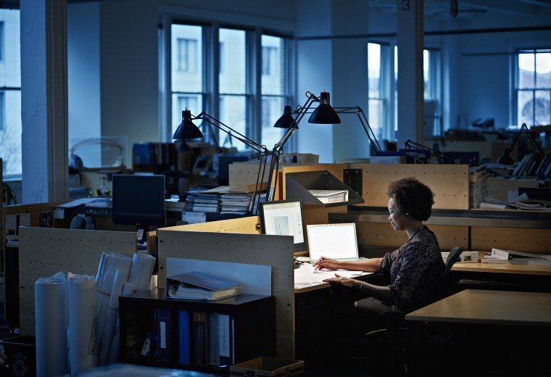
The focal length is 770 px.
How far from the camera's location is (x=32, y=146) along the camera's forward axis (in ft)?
19.3

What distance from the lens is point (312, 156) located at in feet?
20.1

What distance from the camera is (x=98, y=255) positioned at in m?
4.06

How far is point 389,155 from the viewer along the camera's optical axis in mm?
5414

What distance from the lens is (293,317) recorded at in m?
3.67

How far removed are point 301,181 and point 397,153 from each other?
81 cm

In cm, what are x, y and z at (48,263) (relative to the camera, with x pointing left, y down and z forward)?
(125, 41, 423)

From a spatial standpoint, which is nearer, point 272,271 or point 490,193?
point 272,271

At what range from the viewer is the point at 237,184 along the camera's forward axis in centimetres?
543

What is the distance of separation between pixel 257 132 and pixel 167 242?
32.9 feet

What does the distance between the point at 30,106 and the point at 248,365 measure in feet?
11.0

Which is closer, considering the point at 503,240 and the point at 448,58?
the point at 503,240

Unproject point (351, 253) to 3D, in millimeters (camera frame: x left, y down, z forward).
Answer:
(-486, 416, 4926)

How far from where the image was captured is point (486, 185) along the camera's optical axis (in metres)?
5.46

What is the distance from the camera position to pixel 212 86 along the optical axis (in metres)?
12.9

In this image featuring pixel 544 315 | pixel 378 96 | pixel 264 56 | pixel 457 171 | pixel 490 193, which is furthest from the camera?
pixel 378 96

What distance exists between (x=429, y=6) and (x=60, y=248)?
13481mm

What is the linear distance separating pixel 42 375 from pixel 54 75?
280cm

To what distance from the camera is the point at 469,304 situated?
364 centimetres

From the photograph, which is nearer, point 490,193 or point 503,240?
point 503,240

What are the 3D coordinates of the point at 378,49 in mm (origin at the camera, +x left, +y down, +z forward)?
(-2204, -2961, 16391)

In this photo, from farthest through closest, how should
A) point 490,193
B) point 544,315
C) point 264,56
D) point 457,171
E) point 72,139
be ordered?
point 264,56 > point 72,139 > point 490,193 > point 457,171 > point 544,315

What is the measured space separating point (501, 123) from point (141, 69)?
10603 millimetres
